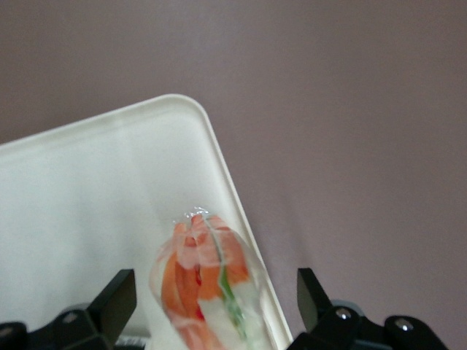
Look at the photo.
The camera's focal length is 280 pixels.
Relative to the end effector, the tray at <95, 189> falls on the left.
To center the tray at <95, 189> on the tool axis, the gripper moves 4.6 in to the left and 1.1 in up.
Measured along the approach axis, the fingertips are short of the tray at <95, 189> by 3.9 in.
